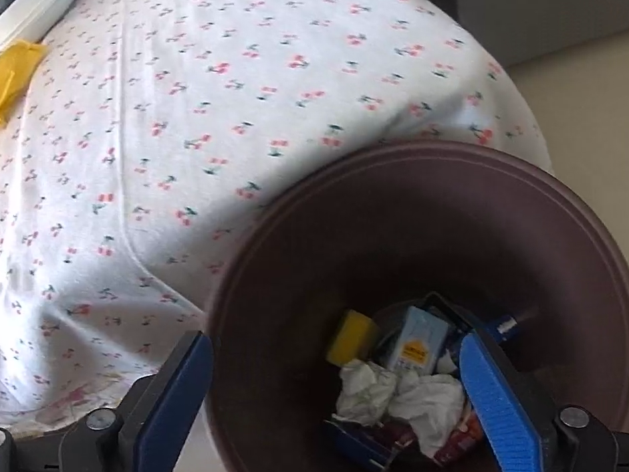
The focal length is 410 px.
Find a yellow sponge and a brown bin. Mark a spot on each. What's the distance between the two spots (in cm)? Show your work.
Yellow sponge: at (355, 338), depth: about 40.6 cm
Brown bin: at (385, 226), depth: about 31.0 cm
Offset across the image: about 11.4 cm
Depth offset = 40.6 - 31.0 = 9.6 cm
Distance = sqrt(offset across the image^2 + depth offset^2) = sqrt(11.4^2 + 9.6^2) = 14.9 cm
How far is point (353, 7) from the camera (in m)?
0.292
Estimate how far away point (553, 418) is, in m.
0.071
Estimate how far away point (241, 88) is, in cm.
26.7
